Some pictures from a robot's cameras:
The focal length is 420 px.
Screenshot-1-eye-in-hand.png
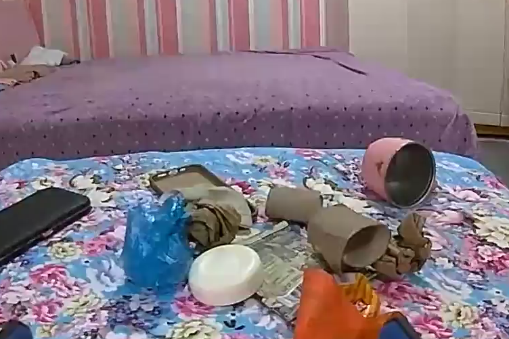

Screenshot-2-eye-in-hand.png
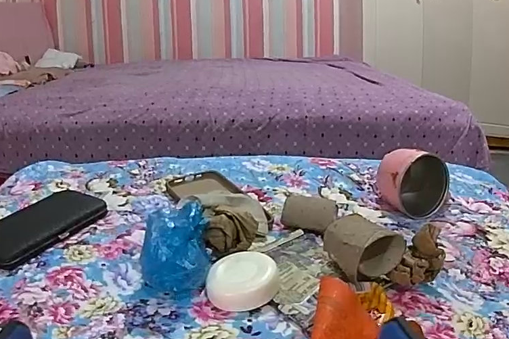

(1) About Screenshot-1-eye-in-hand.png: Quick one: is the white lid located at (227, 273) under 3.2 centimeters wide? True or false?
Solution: false
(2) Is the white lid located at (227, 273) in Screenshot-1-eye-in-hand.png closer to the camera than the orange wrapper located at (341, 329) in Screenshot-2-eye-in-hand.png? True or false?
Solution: false
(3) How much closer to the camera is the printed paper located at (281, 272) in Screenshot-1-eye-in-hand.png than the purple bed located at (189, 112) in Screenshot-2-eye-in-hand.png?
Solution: 81.0 centimeters
